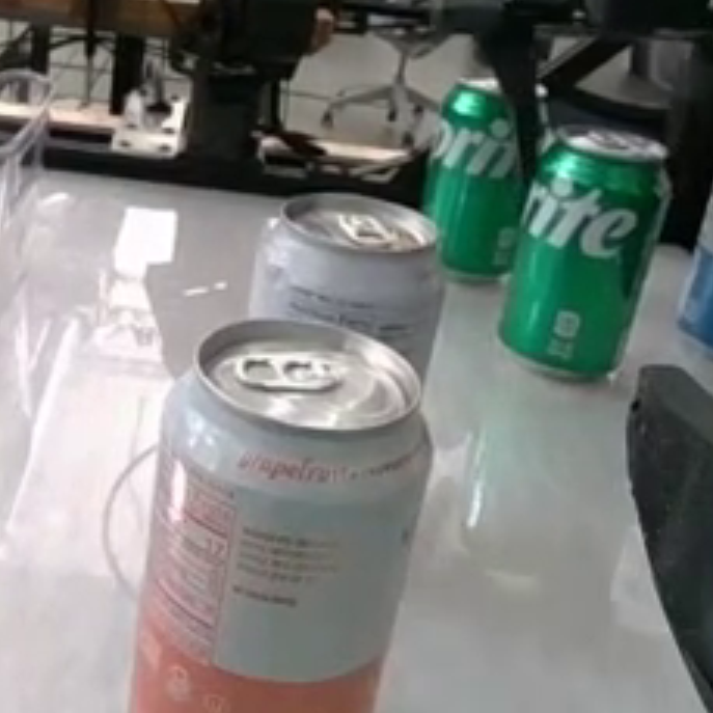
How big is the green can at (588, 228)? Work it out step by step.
True span ≈ 12.9 cm
Opposite edges: (548, 372), (616, 133)
Apparent span = sqrt((616 - 548)^2 + (372 - 133)^2) = 248 px
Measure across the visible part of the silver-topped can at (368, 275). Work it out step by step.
True span ≈ 6.5 cm
Opposite edges: (261, 238), (441, 301)
Apparent span = sqrt((441 - 261)^2 + (301 - 238)^2) = 191 px
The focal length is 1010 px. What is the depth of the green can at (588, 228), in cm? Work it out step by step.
Depth = focal length * true span / apparent span = 1010 * 12.9 / 248 = 52.5 cm
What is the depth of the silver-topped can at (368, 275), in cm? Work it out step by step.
Depth = focal length * true span / apparent span = 1010 * 6.5 / 191 = 34.4 cm
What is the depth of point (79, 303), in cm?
54.4
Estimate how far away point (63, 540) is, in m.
0.365
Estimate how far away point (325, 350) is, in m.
0.252
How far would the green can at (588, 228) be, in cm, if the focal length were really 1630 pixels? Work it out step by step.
Depth = focal length * true span / apparent span = 1630 * 12.9 / 248 = 84.8 cm
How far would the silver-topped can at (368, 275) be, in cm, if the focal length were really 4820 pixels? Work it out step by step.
Depth = focal length * true span / apparent span = 4820 * 6.5 / 191 = 164.0 cm
